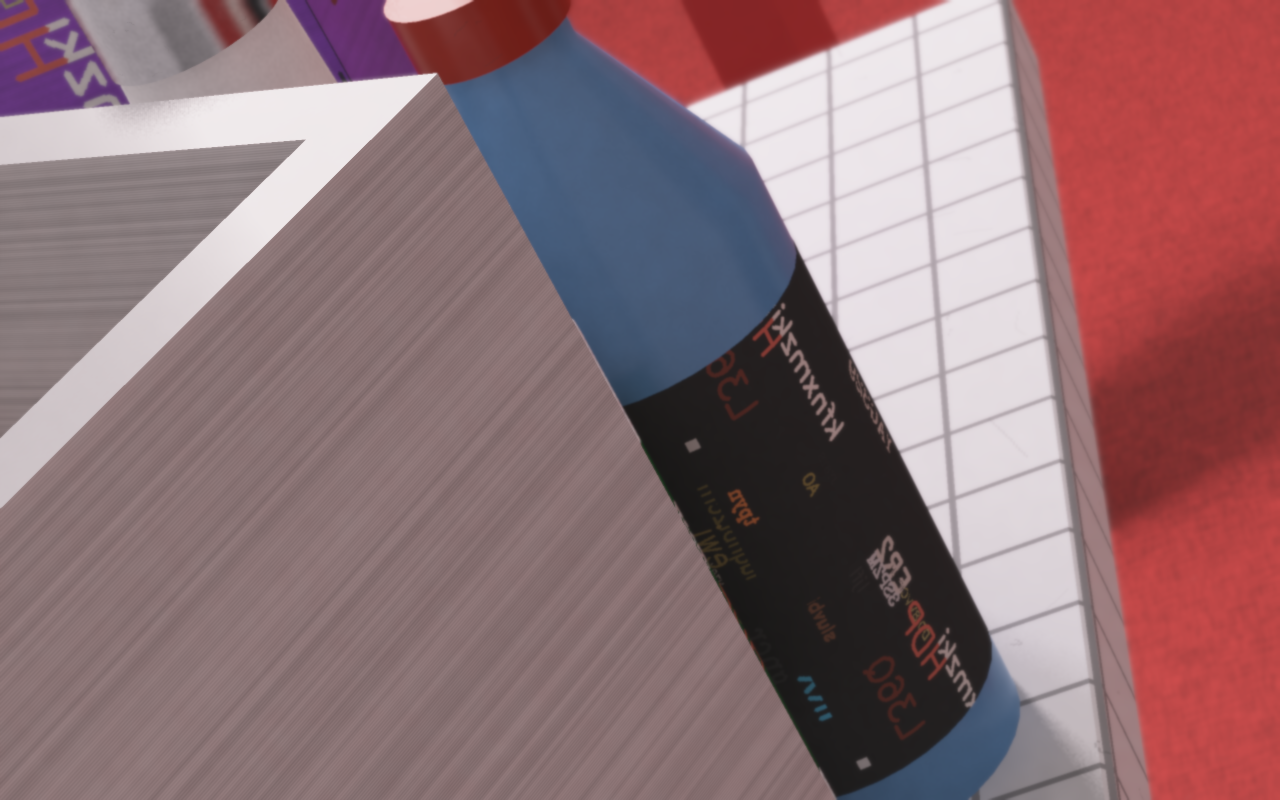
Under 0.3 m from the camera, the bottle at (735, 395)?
no

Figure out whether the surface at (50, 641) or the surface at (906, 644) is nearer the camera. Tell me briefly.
The surface at (50, 641) is closer to the camera.

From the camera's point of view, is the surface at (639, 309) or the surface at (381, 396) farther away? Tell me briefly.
The surface at (639, 309).

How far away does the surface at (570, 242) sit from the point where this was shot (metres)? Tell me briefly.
Estimated at 0.547 m.

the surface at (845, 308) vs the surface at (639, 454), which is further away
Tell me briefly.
The surface at (845, 308), by depth.

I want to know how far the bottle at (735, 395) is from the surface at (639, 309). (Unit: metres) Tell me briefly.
roughly 0.025 m

